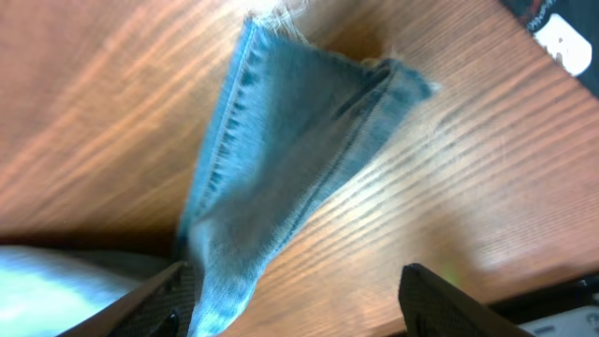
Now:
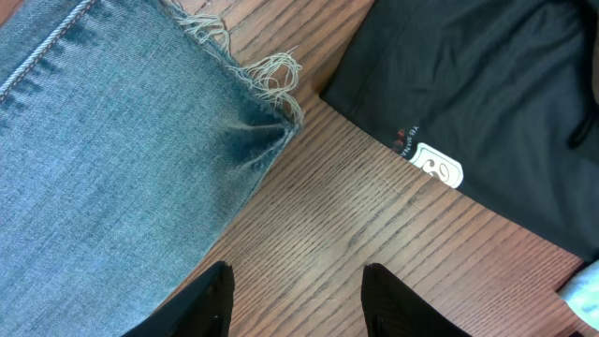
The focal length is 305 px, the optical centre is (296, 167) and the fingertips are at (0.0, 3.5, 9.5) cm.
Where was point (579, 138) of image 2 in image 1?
out of view
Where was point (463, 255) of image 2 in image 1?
[554, 152]
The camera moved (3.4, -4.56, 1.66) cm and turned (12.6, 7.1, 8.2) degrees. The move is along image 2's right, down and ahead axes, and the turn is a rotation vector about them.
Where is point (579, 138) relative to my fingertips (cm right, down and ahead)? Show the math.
Same point in image 1: out of view, so can't triangulate
Depth by eye: about 17.7 cm
Right of the camera: about 16.7 cm
Down from the camera: about -1.7 cm
Offset = (right, down, depth) - fingertips = (16.7, -1.7, 17.7) - (0.0, 3.5, 9.5) = (16.7, -5.2, 8.2) cm
Would closing now pinch that exact spot? no
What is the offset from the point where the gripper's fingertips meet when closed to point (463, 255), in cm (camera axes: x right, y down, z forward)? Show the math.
Same point in image 1: (554, 152)
Lens distortion: small
Corrected for the turn = (554, 152) rotated by (-12.6, -7.1, -8.2) degrees = (496, 187)
Parallax in y = 187 - 255 = -68 px
Pixels from centre = 187 - 167 = 20 px
Depth = (focal length * move down - pixels from centre * move ahead) / parallax = (305 * (-4.56) - 20 * 1.66) / (-68) = (-1390.8 - 33.2) / (-68) = -1424 / (-68) = 20.9 cm
Right of the camera: about 11.6 cm
Down from the camera: about 6.1 cm
Offset = (right, down, depth) - fingertips = (11.6, 6.1, 20.9) - (0.0, 3.5, 9.5) = (11.6, 2.6, 11.4) cm
Would closing now pinch that exact spot? no
